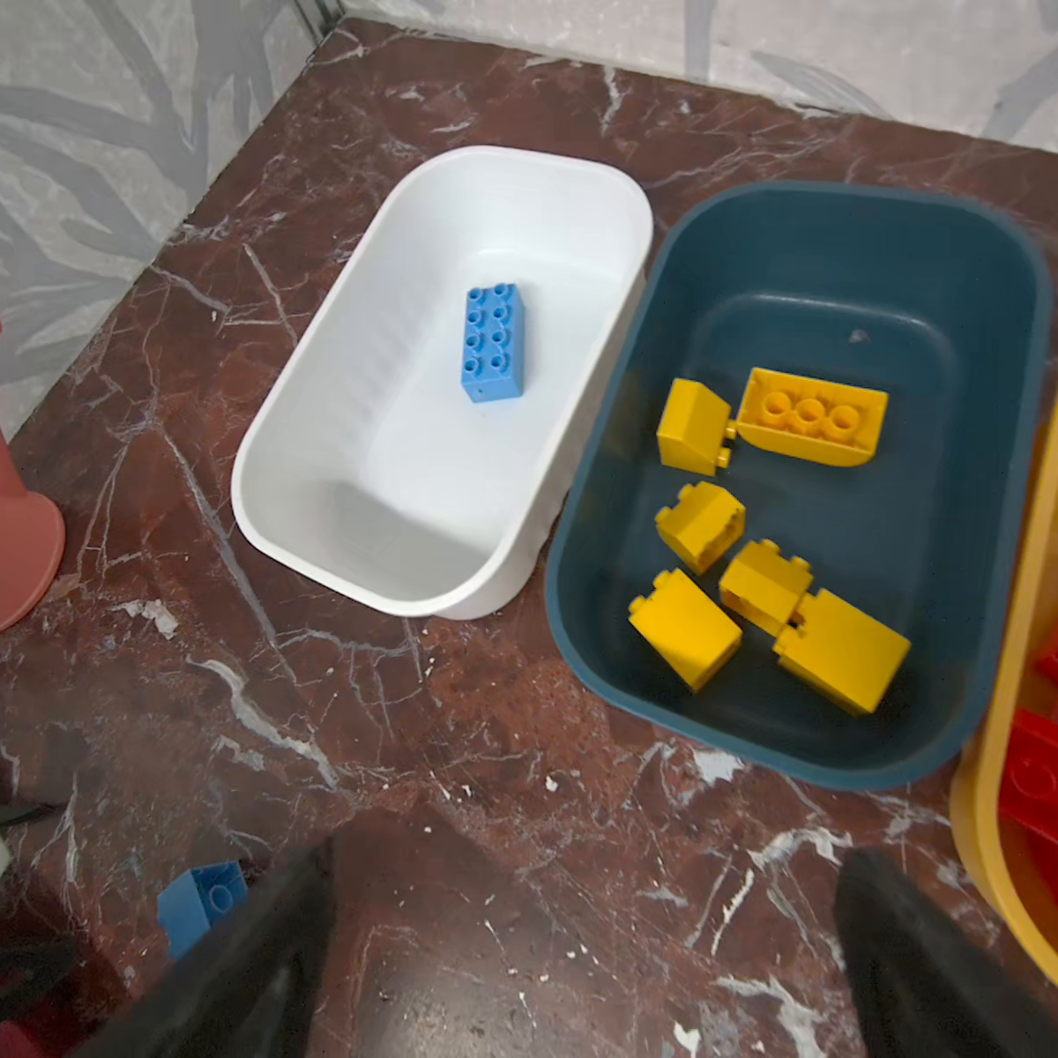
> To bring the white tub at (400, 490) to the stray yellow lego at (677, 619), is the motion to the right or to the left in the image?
right
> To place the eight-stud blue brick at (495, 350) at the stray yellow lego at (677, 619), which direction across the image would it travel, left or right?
right
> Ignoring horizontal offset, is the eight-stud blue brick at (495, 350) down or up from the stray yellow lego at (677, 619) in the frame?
up
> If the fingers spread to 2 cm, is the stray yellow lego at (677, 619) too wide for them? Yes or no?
yes
